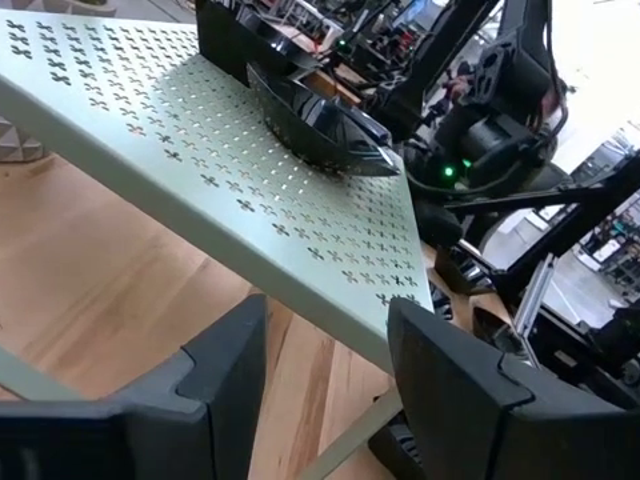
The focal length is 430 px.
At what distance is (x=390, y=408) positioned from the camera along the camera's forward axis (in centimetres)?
17.6

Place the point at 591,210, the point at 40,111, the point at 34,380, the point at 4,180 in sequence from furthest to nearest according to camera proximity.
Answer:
1. the point at 591,210
2. the point at 4,180
3. the point at 34,380
4. the point at 40,111

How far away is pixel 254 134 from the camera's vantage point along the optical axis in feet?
0.728

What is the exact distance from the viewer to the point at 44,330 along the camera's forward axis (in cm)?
23.2

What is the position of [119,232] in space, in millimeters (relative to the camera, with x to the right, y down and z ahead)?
(-156, -6, 327)

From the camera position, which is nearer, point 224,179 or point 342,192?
point 224,179

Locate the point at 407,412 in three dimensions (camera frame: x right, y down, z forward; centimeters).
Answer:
(1.9, 3.8, 9.5)

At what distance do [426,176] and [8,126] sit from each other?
1.413 ft

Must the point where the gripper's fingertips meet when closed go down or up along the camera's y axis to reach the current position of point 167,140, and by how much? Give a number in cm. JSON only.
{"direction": "up", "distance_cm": 5.8}

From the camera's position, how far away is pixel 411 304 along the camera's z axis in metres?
0.101

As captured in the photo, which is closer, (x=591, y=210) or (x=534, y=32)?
(x=534, y=32)

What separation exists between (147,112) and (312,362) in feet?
0.790

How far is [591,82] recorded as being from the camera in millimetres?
4041

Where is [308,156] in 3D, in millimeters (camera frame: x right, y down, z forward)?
(-6, -44, 227)

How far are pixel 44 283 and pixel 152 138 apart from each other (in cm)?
15.9

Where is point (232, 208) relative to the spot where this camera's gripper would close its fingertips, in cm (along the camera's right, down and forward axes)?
(-3.6, -3.1, 4.6)

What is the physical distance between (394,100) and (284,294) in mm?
567

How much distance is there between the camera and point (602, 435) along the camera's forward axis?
0.046 m

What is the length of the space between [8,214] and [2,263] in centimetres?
4.7

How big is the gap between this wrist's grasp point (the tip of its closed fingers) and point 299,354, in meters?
0.246

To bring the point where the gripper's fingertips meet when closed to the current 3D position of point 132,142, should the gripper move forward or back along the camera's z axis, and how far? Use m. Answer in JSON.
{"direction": "forward", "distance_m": 0.036}

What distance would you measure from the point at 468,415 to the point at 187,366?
4.6 centimetres

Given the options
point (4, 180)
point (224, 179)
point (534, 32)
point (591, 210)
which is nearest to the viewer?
point (224, 179)

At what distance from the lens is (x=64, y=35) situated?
0.173 metres

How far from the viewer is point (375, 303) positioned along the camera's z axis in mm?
170

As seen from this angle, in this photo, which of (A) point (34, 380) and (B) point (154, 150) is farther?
(A) point (34, 380)

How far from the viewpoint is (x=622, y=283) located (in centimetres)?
367.0
